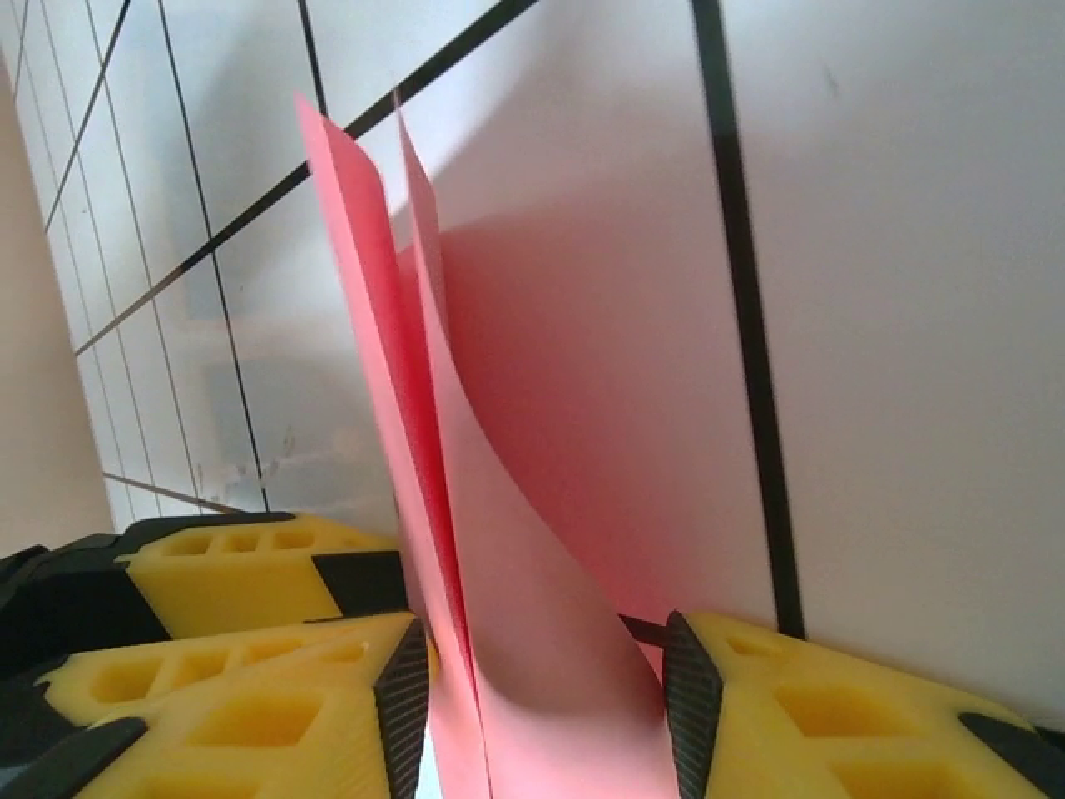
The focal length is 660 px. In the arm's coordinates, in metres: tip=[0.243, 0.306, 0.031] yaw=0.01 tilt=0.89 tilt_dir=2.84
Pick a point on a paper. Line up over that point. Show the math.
Paper: at (549, 694)
Going straight down, the gripper lands at: (565, 639)
Offset right in the picture ≈ -0.002 m
Offset up in the picture ≈ -0.010 m
Picture right, in the arm's axes = (cos(yaw), sin(yaw)) = (cos(0.01), sin(0.01)) = (1.000, 0.010)
Picture up, in the arm's axes = (-sin(yaw), cos(yaw)) = (-0.010, 1.000)
Move = offset right × picture right + offset up × picture up = -0.002 × (1.000, 0.010) + (-0.010) × (-0.010, 1.000) = (-0.002, -0.010) m
Goal = tip + move = (0.243, 0.306) + (-0.002, -0.010) = (0.241, 0.296) m
Length of the move = √((-0.002)² + (-0.010)²) = 0.010 m
Already lined up (within 0.02 m)? 0.010 < 0.02, so yes
